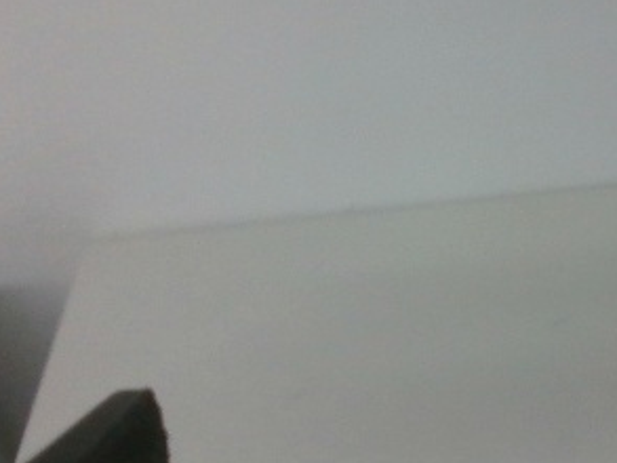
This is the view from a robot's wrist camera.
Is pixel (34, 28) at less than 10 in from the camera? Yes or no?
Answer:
no
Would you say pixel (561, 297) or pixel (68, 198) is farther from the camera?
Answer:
pixel (68, 198)
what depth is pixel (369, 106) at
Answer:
approximately 23 in
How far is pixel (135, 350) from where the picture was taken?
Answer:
approximately 23 in
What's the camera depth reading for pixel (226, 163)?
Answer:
approximately 24 in
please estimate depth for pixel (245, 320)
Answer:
approximately 23 in
